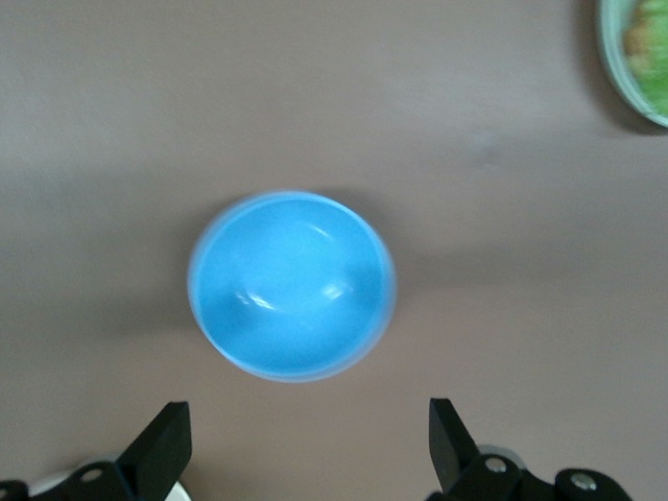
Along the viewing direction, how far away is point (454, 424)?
Approx. 12.7 centimetres.
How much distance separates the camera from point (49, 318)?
Approx. 31.6 centimetres.
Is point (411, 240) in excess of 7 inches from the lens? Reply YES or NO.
YES.
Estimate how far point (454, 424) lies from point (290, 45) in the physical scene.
Approx. 26.6 centimetres.
